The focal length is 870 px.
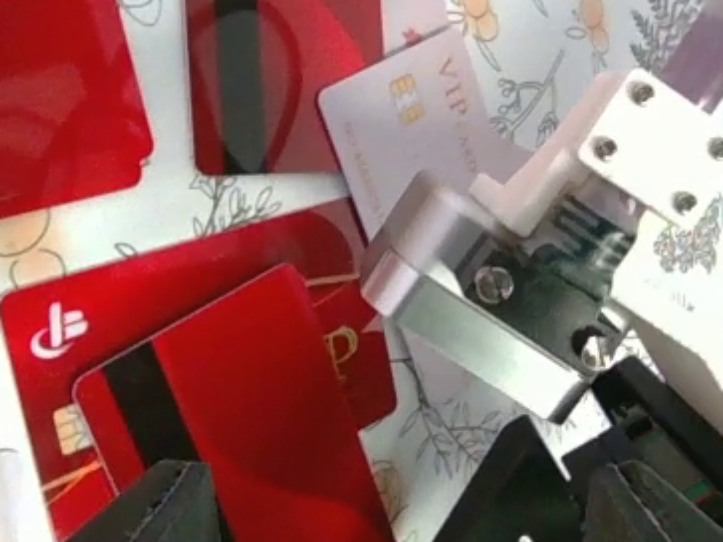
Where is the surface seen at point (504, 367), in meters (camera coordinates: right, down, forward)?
(0.022, 0.015, 0.135)

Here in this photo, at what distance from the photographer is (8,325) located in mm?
152

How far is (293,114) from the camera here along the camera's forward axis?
0.627ft

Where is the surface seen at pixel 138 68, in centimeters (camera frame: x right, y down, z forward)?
(-4.4, -4.0, 16.7)

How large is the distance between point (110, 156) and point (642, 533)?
4.76 inches

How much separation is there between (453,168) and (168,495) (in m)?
0.15

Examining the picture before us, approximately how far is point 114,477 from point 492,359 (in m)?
0.08

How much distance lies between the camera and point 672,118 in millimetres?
123

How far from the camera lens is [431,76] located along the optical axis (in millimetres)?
218

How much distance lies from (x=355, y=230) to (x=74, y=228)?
0.07 metres

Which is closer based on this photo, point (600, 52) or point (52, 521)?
point (52, 521)

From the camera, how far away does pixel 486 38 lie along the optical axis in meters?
0.24

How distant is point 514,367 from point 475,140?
0.11 metres

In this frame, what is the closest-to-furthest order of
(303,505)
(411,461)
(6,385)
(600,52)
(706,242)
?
(6,385), (303,505), (411,461), (600,52), (706,242)

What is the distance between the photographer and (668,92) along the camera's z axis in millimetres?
123

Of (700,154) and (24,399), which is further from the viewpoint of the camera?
(24,399)

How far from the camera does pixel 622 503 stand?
0.273 feet

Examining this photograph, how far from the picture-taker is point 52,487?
0.517 feet

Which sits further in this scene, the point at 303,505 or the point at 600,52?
the point at 600,52

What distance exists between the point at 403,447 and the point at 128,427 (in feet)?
0.25

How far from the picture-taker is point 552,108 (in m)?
0.26

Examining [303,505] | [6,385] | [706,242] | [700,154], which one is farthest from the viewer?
[706,242]

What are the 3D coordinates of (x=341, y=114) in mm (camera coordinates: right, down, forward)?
(-5, -37, 199)
